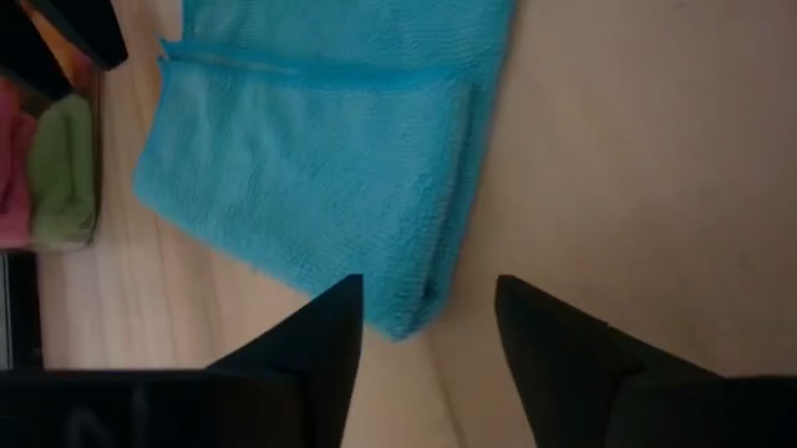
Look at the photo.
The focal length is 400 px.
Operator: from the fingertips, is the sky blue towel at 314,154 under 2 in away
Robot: No.
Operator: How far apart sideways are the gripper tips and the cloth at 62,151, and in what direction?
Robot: 0.254 m left.
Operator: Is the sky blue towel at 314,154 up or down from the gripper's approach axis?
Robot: Up.
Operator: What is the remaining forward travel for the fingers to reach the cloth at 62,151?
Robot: ~0.190 m.
